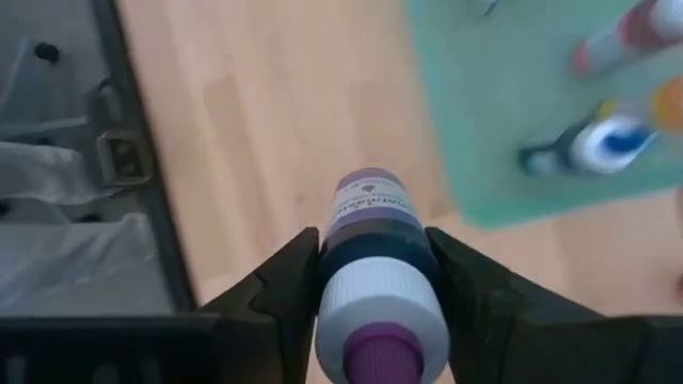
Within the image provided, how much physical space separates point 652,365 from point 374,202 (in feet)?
0.235

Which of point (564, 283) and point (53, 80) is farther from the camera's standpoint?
point (53, 80)

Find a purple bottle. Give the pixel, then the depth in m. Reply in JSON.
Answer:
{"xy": [375, 251], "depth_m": 0.083}

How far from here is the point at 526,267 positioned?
11.52 inches

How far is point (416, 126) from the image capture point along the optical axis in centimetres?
29.9

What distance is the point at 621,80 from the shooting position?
0.274 meters

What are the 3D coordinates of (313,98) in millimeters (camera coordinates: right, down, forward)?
(-25, -84, 310)

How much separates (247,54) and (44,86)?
1110 mm

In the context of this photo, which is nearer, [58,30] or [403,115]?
[403,115]

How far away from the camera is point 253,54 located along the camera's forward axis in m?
0.315

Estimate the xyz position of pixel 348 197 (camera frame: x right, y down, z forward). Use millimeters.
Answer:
(3, 2, 113)

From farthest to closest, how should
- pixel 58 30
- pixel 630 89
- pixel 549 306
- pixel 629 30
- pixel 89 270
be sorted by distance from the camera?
pixel 58 30 → pixel 89 270 → pixel 630 89 → pixel 629 30 → pixel 549 306

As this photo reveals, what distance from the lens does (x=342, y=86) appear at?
30.6 centimetres

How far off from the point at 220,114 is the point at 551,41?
0.955 ft

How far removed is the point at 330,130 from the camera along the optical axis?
0.309m

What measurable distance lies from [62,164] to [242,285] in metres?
1.081

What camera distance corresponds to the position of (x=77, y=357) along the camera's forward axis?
0.119ft

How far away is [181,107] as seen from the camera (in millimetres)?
329
